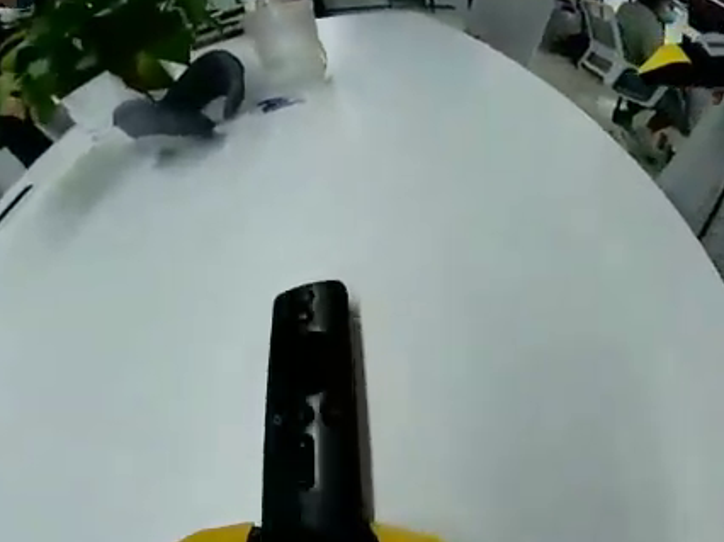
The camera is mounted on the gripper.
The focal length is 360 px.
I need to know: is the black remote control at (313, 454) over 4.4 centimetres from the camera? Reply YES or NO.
YES
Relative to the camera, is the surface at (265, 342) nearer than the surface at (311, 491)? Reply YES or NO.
NO
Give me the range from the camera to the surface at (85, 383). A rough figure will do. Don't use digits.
seventeen centimetres
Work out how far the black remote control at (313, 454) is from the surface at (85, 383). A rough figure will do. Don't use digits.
sixteen centimetres
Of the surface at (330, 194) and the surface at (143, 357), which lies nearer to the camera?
the surface at (143, 357)
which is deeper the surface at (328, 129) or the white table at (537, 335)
the surface at (328, 129)
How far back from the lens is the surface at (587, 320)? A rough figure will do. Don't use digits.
sixteen centimetres
